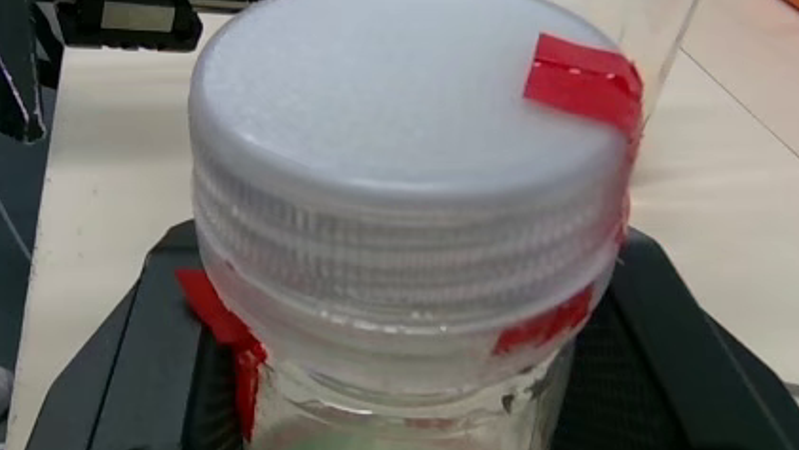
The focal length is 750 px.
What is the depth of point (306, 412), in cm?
6.7
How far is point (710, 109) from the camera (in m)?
0.43
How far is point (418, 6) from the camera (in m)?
0.07
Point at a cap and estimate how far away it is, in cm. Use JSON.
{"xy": [416, 154], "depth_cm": 5.6}
